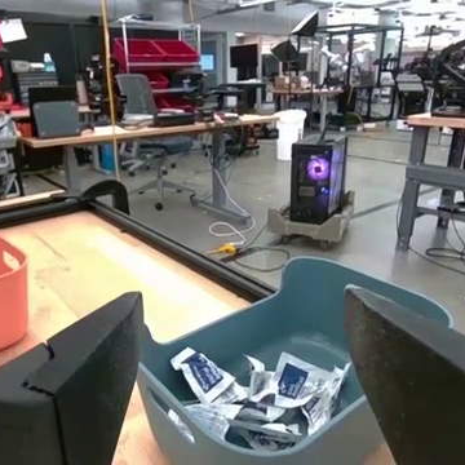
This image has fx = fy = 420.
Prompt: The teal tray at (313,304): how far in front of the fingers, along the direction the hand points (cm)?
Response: 23.6cm

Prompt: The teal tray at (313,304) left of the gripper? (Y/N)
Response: N

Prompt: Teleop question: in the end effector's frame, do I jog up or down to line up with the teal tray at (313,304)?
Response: down

